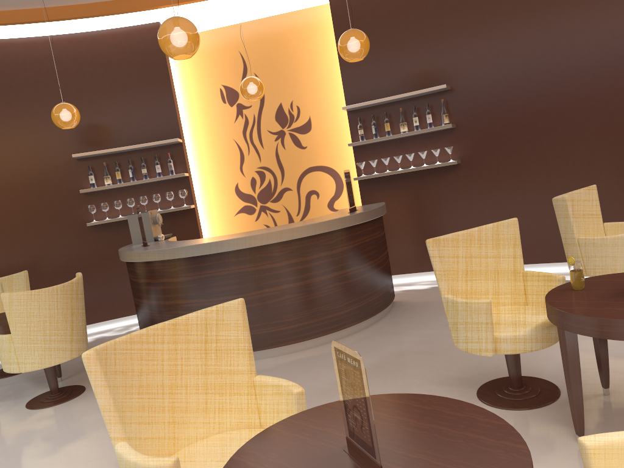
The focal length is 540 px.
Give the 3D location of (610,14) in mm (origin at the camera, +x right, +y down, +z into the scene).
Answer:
(2952, -2174, 5348)

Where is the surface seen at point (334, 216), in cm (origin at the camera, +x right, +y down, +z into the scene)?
(21, -16, 508)

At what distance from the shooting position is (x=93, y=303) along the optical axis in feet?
23.2

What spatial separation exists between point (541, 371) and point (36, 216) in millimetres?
6062

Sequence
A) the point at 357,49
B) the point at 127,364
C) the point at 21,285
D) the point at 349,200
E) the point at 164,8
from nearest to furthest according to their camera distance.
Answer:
the point at 127,364, the point at 357,49, the point at 349,200, the point at 21,285, the point at 164,8

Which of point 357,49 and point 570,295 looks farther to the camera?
point 357,49

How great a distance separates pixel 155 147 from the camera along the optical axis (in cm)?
709

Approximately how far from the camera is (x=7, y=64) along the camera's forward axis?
664 centimetres

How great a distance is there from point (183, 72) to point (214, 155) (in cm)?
126

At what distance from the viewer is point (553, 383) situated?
3.30 m

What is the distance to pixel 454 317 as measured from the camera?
3.12 m

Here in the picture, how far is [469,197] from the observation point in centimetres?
642

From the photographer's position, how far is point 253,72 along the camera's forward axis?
7.64 metres

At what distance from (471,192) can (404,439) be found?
5.19 meters

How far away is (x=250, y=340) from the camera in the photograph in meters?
2.38

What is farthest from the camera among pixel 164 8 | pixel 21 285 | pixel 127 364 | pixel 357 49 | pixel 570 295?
pixel 164 8

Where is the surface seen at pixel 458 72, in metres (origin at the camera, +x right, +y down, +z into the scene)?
(1.69, -1.86, 6.24)

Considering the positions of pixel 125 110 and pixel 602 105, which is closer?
pixel 602 105

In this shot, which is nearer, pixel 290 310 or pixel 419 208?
pixel 290 310

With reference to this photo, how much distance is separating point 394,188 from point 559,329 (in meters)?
4.29

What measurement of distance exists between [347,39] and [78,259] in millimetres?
4461

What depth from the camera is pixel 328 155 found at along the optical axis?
25.1 ft

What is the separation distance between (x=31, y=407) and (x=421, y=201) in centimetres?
465
